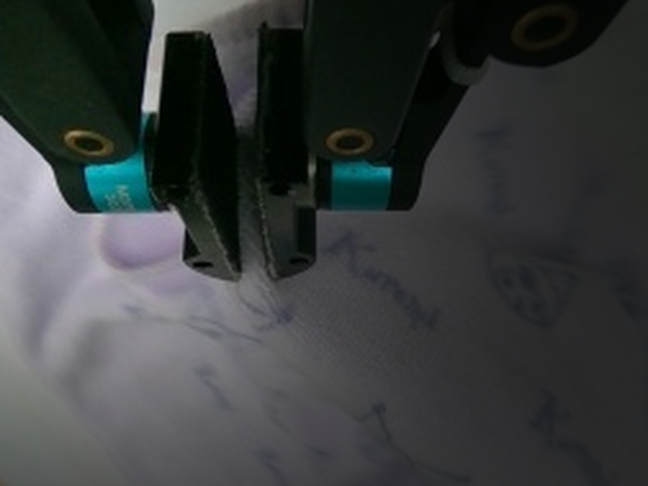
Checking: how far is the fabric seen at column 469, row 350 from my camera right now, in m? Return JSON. {"value_m": 0.137}
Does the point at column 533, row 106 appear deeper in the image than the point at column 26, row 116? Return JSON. {"value": true}
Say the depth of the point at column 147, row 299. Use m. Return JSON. {"value_m": 0.227}
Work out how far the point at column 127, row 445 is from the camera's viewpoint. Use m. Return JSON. {"value_m": 0.279}
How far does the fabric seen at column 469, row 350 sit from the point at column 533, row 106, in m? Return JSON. {"value_m": 0.088}
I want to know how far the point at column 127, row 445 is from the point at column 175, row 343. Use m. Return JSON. {"value_m": 0.077}
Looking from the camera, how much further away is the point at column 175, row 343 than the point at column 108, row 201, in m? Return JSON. {"value_m": 0.159}
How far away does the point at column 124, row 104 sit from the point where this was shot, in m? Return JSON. {"value_m": 0.067}
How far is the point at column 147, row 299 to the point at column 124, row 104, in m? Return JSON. {"value_m": 0.171}
